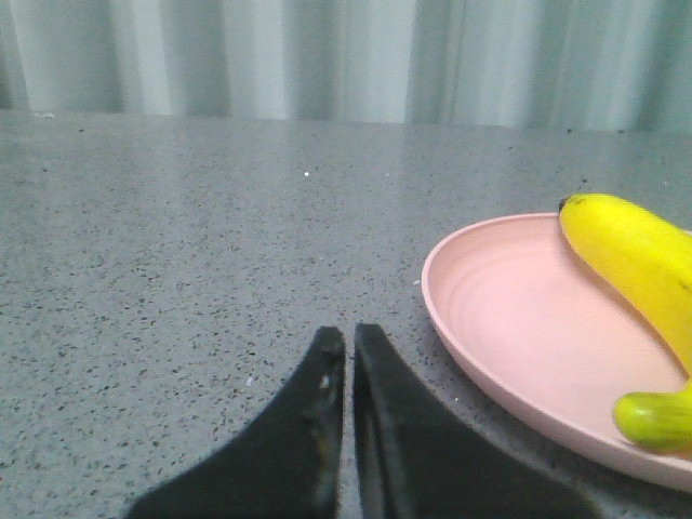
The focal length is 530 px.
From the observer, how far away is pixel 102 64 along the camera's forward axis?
642mm

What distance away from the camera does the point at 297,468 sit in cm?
6.0

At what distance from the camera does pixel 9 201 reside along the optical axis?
0.387 meters

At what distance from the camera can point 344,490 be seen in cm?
18.3

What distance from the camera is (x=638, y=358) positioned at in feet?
0.816

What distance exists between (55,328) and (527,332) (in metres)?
0.226

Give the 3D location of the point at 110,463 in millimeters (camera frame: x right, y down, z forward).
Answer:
(-81, 77, 185)

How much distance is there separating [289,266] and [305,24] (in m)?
0.408

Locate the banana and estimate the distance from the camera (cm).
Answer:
[633,254], 26.1 cm

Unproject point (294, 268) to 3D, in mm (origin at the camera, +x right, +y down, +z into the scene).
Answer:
(-31, 18, 316)

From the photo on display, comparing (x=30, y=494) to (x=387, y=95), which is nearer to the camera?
(x=30, y=494)

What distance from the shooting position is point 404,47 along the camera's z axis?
632mm

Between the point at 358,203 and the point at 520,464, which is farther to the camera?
the point at 358,203

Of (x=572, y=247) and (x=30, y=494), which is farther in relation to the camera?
(x=572, y=247)

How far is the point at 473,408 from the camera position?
219 millimetres

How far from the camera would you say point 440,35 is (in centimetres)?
62.5

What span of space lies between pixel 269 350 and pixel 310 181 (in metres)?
0.236

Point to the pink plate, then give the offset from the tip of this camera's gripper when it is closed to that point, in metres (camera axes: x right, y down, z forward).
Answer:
(508, 325), offset (0.081, 0.011, 0.151)

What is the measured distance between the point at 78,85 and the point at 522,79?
53.2cm
